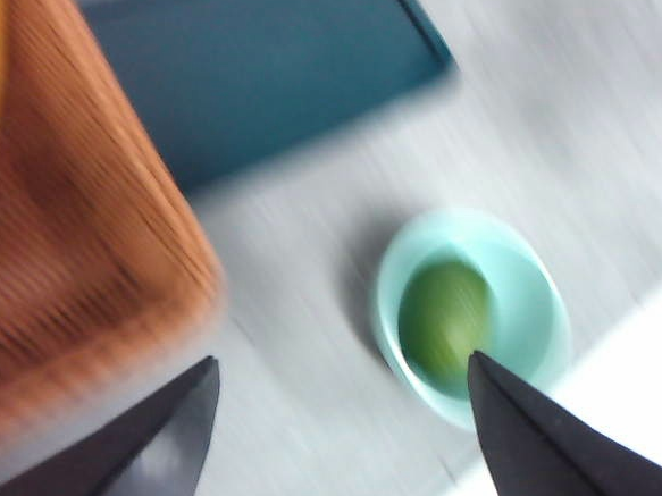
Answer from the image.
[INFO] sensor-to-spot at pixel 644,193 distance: 45.3 cm
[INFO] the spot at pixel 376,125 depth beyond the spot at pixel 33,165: 9.2 cm
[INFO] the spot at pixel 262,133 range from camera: 34.8 cm
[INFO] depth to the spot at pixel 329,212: 34.8 cm
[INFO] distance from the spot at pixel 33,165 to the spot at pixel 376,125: 22.2 cm
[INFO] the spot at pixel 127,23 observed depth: 33.8 cm
